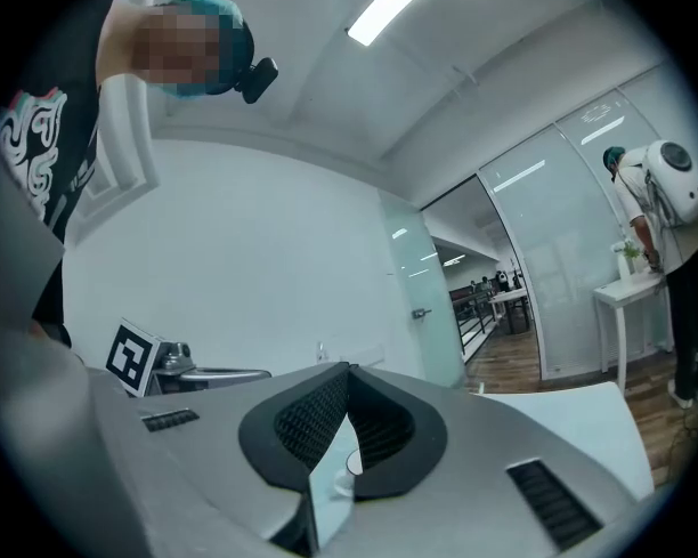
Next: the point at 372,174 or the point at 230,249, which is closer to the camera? the point at 230,249
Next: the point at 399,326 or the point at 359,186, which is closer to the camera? the point at 399,326
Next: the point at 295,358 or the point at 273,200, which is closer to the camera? the point at 295,358
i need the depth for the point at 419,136 ~199 centimetres
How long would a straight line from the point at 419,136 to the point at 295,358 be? ~309 centimetres
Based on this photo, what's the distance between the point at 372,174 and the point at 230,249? ~220 centimetres
